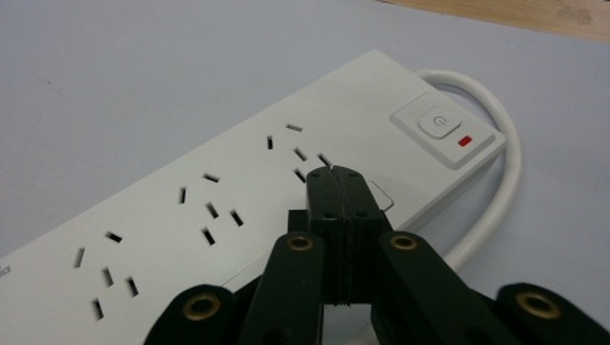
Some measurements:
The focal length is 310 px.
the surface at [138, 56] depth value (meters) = 0.231
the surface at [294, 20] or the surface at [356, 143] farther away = surface at [294, 20]
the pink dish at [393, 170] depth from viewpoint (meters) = no pink dish in this image
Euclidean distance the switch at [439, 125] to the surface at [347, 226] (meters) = 0.085
